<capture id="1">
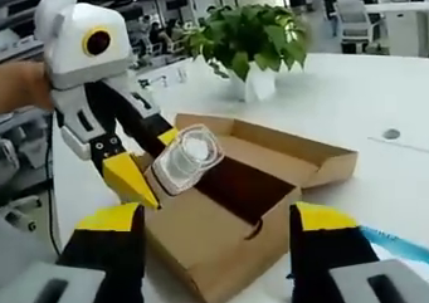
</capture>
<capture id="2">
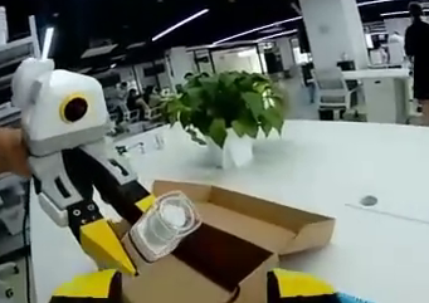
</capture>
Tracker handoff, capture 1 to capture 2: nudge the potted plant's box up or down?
down
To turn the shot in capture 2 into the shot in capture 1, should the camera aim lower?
yes
